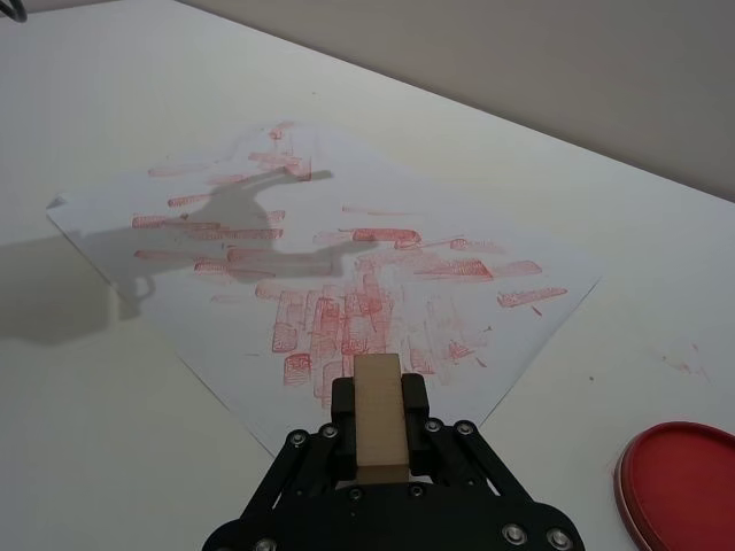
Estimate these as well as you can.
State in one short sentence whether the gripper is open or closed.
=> The gripper is closed around a wooden block.
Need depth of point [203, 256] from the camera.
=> 25.8 cm
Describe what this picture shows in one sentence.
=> A black gripper holds a small wooden block over a white sheet covered in red smudges and stamped marks, with a round red object at the lower right and a shadow falling from the left.
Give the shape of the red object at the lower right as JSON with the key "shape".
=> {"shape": "round"}
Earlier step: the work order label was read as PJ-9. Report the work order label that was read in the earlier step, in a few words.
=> Work order PJ-9
